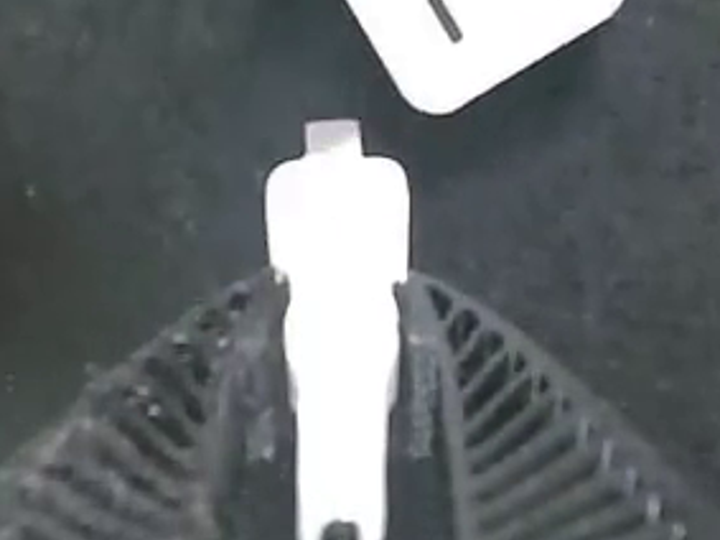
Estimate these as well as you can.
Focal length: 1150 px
Prompt: How far back from the lens is the point at <108, 141>? Give it in meters. Return JSON.
Response: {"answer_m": 0.16}

Prompt: Estimate depth: the white plug at <339, 235>. Give it in meters. Return JSON.
Response: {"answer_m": 0.13}

Prompt: Could you check which is nearer to the camera, the point at <637, 469> or the point at <619, 373>? Return JSON.
Response: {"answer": "point at <637, 469>"}

Prompt: Estimate the distance from the camera to the point at <390, 154>. Give it in meters. Return JSON.
Response: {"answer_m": 0.15}

Prompt: How much distance separates the camera from the point at <113, 230>? Give it in meters. Return JSON.
Response: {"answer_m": 0.16}

Prompt: depth of the point at <606, 34>
Give it in meters. Return JSON.
Response: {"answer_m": 0.15}

Prompt: i need the depth for the point at <706, 480>
Give it in meters. Return JSON.
Response: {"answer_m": 0.16}

